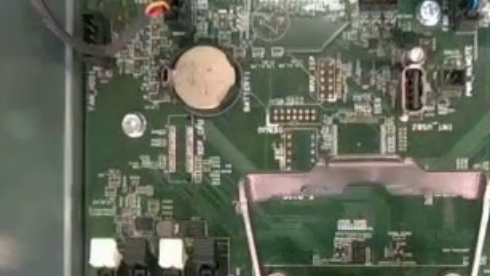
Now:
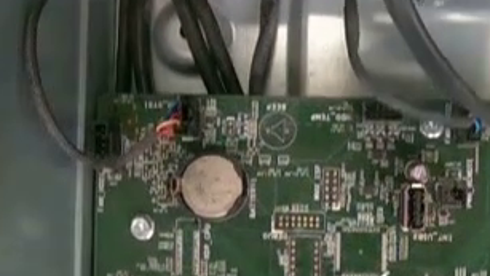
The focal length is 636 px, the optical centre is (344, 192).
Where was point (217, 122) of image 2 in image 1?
[209, 15]
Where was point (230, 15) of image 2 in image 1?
out of view
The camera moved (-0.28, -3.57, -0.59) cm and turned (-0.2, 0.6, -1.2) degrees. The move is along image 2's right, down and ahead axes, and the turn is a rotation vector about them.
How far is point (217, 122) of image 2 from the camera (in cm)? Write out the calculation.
In image 1: (209, 15)
Lens distortion: small
With the camera's turn undone = (209, 15) rotated by (0.2, -0.6, 1.2) degrees = (206, 9)
Parallax in y = 9 - 122 = -113 px
Pixels from centre = 9 - 192 = -183 px
Depth = (focal length * move down - pixels from centre * move ahead) / parallax = (636 * (-3.57) - (-183) * (-0.59)) / (-113) = (-2270.52 - 107.97) / (-113) = -2378.49 / (-113) = 21.0 cm
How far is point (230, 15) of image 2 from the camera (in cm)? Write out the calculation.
In image 1: out of view, so can't triangulate
Depth: about 22.6 cm
